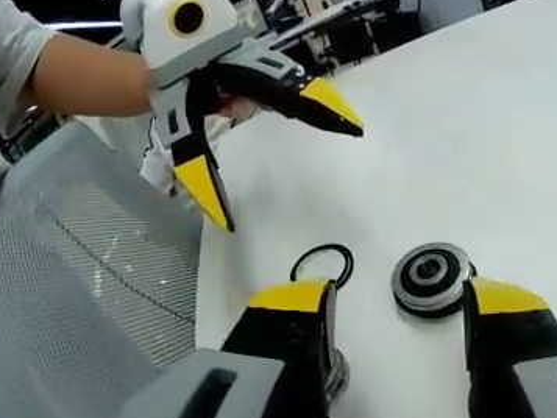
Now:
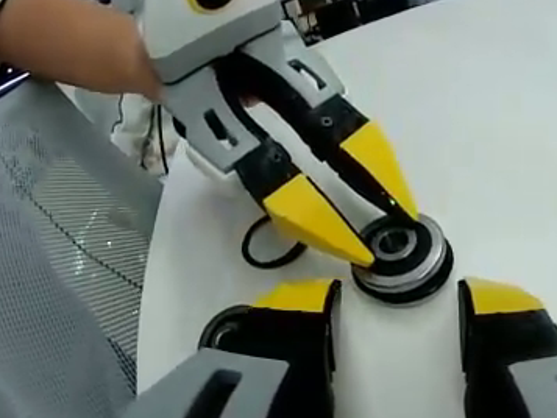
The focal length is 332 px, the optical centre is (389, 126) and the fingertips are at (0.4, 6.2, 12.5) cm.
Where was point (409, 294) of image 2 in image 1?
[439, 312]
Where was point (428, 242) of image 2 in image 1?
[456, 267]
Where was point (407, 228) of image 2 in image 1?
[439, 256]
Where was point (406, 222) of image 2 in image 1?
[438, 251]
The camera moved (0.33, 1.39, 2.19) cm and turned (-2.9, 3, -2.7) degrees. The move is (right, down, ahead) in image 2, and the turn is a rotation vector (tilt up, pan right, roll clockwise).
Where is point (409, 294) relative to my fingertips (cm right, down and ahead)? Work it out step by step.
In image 1: (439, 312)
Lens distortion: too large to triangulate
Depth ≈ 12.1 cm
Right of the camera ≈ 0.8 cm
Down from the camera ≈ 6.7 cm
Offset = (right, down, depth) − fingertips = (0.8, 6.7, 12.1) − (0.4, 6.2, 12.5) = (0.4, 0.5, -0.4) cm
Between the fingers? yes
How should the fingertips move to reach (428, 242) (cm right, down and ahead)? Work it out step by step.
In image 1: (456, 267)
Lens distortion: too large to triangulate
Depth ≈ 13.0 cm
Right of the camera ≈ 1.6 cm
Down from the camera ≈ 4.8 cm
Offset = (right, down, depth) − fingertips = (1.6, 4.8, 13.0) − (0.4, 6.2, 12.5) = (1.2, -1.4, 0.5) cm
Between the fingers? maybe
